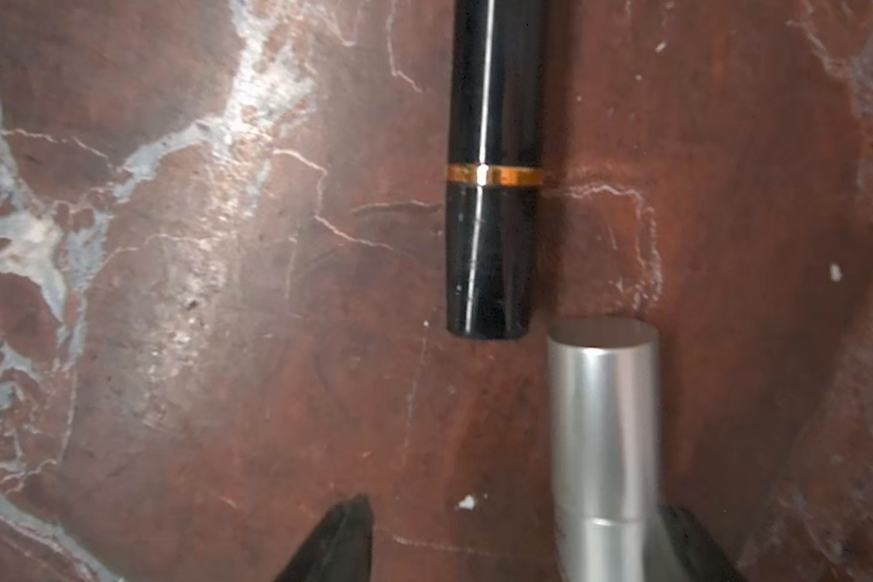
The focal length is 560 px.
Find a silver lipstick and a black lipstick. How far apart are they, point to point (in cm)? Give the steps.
Silver lipstick: pixel (606, 482), depth ≈ 10.9 cm
Black lipstick: pixel (496, 113), depth ≈ 10.6 cm
Gap across the image ≈ 7.0 cm
Depth gap = 10.9 − 10.6 = 0.3 cm
Straight-line distance = √(gap across the image² + depth gap²) = √(7.0² + 0.3²) = 7.0 cm
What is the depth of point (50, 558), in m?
0.133
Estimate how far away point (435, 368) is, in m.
0.129
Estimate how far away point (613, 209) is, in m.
0.126
